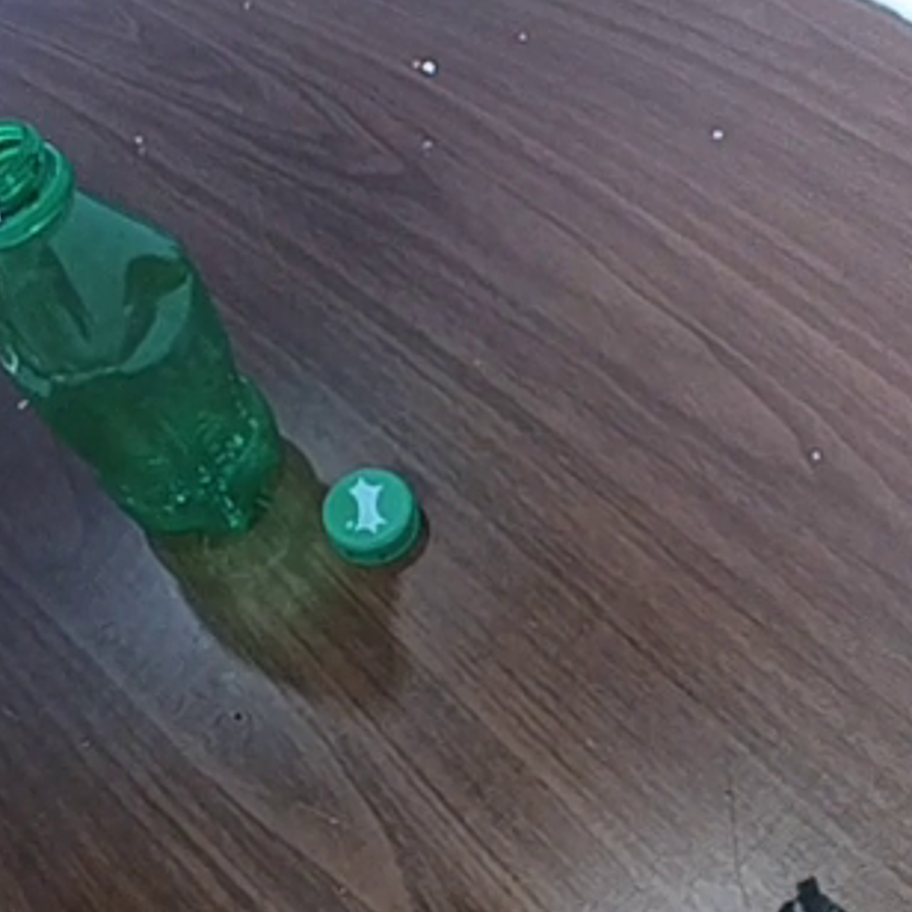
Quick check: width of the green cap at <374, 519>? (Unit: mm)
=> I'd estimate 31mm.
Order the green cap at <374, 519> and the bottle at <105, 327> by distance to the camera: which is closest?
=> That would be the bottle.
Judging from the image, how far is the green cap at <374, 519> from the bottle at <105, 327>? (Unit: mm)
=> Best guess: 109mm.
